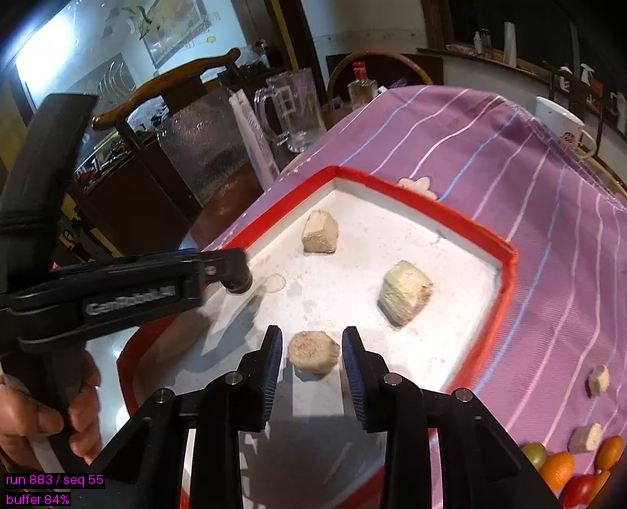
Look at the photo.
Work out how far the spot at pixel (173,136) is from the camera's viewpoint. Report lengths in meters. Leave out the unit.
0.404
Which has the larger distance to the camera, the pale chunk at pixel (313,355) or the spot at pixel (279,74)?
spot at pixel (279,74)
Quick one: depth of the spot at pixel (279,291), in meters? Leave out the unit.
0.196
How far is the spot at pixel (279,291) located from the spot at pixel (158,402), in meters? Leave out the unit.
0.141
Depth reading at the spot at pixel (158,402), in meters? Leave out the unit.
0.060
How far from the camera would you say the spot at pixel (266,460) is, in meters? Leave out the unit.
0.120
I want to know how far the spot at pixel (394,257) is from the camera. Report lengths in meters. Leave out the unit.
0.188
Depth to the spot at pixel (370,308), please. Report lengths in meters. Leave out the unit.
0.169
